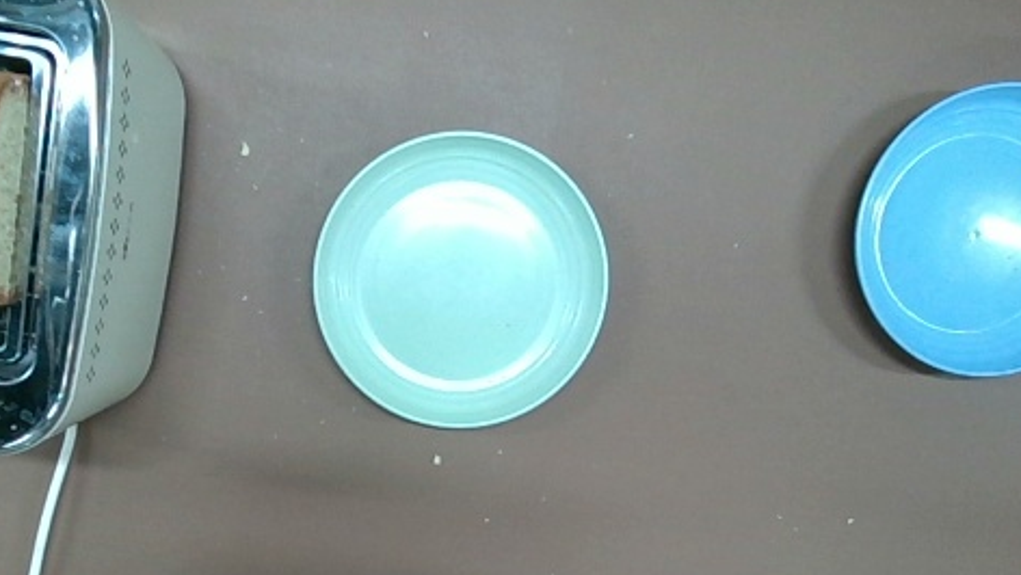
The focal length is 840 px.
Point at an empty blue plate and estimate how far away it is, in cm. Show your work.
Pixel: (970, 228)
Opposite edges: (966, 94), (966, 375)
Size in the image = 375 - 94 = 281 px
True size ≈ 19.3 cm
Depth = focal length × true size / size in the image = 840 × 19.3 / 281 = 57.7 cm
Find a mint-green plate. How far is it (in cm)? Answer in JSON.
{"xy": [461, 277], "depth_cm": 58.2}
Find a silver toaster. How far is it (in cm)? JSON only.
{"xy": [128, 195], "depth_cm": 45.1}
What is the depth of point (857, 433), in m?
0.61
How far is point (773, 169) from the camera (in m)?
0.58
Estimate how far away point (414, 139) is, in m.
0.57
